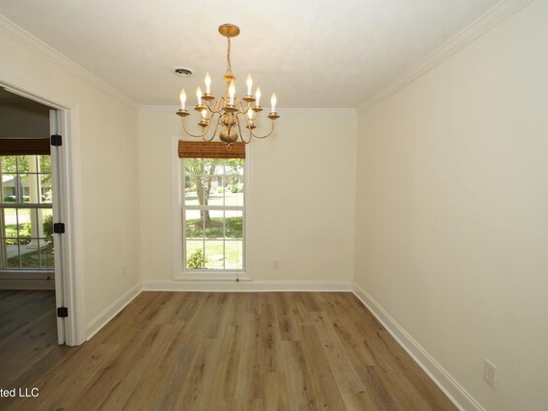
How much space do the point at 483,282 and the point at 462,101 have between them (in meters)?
1.19

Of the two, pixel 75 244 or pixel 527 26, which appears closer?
pixel 527 26

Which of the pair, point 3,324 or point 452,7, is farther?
point 3,324

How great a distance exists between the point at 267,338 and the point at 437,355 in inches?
56.0

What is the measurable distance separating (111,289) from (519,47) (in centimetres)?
391

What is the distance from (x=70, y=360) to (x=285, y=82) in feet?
10.4

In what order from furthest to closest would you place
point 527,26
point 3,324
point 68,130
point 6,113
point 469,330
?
point 6,113 > point 3,324 > point 68,130 > point 469,330 > point 527,26

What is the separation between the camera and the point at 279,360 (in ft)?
7.54

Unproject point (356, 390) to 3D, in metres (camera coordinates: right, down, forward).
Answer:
(0.60, 1.35, 1.99)

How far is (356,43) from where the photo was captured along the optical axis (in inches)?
77.3

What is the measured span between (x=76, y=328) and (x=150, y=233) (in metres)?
1.47

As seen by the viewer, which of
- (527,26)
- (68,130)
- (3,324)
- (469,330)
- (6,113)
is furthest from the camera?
(6,113)

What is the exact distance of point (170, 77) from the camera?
256 centimetres

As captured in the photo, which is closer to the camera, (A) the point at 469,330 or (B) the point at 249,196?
(A) the point at 469,330

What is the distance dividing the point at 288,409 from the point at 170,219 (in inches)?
106

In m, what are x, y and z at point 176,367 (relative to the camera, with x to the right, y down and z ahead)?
(-0.81, 1.33, 2.18)

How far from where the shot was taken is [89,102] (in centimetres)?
254

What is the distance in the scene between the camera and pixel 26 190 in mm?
3699

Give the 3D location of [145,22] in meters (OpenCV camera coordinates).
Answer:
(-0.82, -1.16, 1.69)

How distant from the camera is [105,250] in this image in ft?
9.29

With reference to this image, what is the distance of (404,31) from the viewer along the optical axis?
1817mm

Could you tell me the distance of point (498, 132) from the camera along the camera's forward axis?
160cm

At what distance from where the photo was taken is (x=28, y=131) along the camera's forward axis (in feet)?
11.7
